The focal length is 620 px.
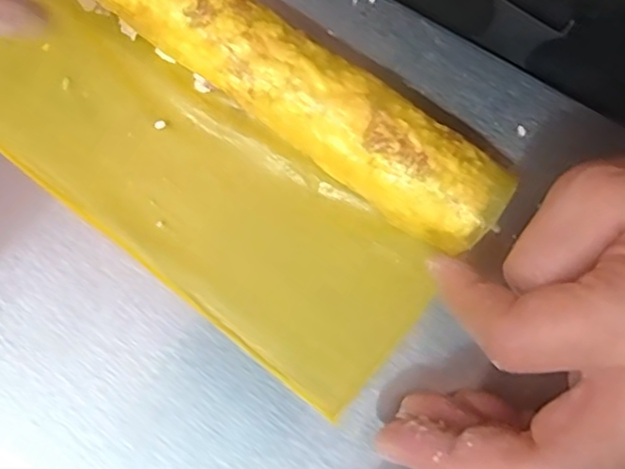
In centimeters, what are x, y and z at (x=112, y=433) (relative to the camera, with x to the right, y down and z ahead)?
(-6.9, 6.7, 21.6)

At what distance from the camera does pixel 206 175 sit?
0.239 metres

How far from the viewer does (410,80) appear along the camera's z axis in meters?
0.260

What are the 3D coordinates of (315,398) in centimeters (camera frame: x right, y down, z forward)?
(0.0, 5.6, 22.1)

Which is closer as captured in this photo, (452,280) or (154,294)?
(452,280)

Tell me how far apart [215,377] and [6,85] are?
14.2 cm

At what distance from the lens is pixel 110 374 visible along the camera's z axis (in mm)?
221

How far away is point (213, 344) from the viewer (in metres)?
0.225

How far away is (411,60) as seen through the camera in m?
0.260

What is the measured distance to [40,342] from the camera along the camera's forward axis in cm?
22.1

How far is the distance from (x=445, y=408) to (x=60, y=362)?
0.433ft

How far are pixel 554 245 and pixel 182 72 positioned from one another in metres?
0.155

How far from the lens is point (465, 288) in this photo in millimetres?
194

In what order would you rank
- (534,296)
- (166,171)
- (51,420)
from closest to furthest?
(534,296) → (51,420) → (166,171)

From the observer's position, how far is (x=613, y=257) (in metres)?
0.177

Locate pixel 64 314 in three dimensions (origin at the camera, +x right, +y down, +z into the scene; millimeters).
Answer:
(-90, 29, 224)

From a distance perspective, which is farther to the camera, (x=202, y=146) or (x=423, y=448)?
(x=202, y=146)

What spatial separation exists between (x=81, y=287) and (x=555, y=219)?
0.163 meters

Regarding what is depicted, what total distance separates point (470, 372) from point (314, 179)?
10.6cm

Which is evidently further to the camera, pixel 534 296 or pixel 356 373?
pixel 356 373

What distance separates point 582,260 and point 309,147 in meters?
0.098

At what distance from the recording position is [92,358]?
0.725ft

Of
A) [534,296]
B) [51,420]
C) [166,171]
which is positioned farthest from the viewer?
[166,171]
